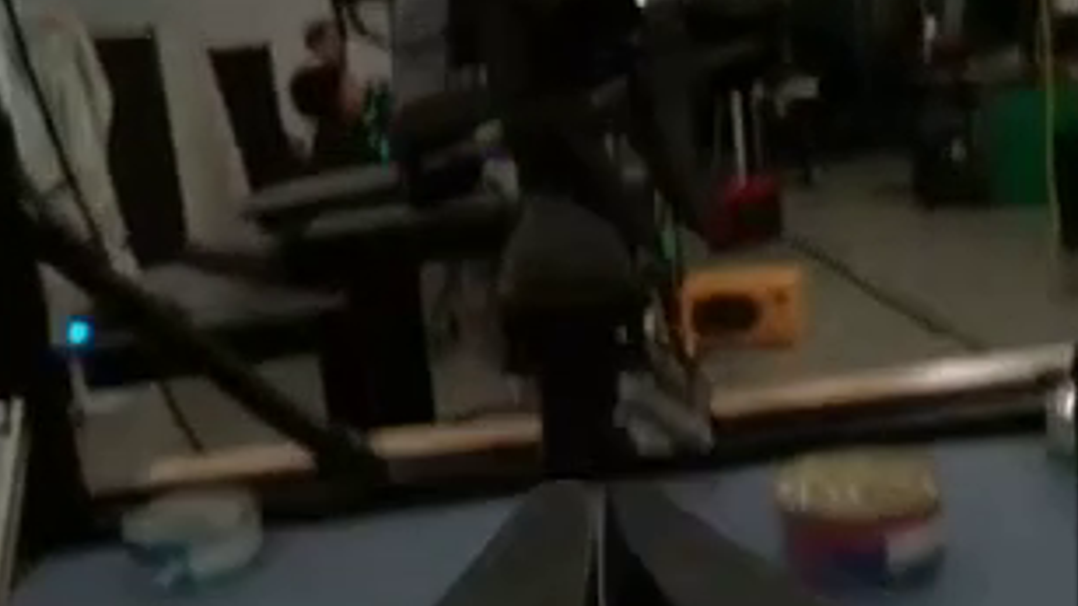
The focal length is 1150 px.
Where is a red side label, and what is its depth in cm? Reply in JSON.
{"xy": [862, 513], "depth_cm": 55.4}
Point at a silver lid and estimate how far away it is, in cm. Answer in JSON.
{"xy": [197, 534], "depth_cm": 67.9}
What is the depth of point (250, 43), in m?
5.188
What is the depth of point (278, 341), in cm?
123.5
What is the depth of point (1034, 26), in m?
5.150
